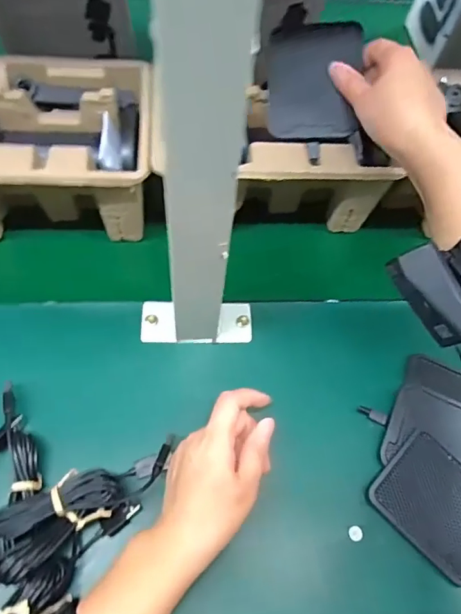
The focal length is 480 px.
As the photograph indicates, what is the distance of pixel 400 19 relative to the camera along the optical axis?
699 mm

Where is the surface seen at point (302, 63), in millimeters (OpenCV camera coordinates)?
(64, -218, 424)

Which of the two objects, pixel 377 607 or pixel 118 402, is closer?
pixel 377 607

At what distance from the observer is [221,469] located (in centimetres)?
32.3

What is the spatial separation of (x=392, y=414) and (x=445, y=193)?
0.187 metres

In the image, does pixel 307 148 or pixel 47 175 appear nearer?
pixel 47 175

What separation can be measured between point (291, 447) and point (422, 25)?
60.0 cm

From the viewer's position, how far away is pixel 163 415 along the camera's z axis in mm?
451

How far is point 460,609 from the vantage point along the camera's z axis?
0.355 meters

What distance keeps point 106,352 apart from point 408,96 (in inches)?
12.88

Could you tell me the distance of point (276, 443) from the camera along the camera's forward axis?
1.418 ft

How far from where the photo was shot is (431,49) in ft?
2.078

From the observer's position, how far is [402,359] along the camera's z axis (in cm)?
44.4

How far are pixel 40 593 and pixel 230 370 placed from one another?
0.785 feet

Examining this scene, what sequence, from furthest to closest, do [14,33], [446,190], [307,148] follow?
[14,33] → [307,148] → [446,190]

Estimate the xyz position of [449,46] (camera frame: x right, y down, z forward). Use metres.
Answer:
(0.281, -0.335, 0.611)

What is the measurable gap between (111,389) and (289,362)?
173 millimetres

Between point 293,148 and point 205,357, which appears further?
point 205,357

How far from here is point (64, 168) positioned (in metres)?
0.384

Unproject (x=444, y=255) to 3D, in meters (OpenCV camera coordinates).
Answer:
(0.147, -0.036, 0.328)

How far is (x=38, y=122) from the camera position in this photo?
441 millimetres

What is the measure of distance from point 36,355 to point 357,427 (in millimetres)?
289

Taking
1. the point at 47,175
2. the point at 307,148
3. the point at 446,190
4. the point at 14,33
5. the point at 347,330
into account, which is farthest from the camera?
the point at 14,33
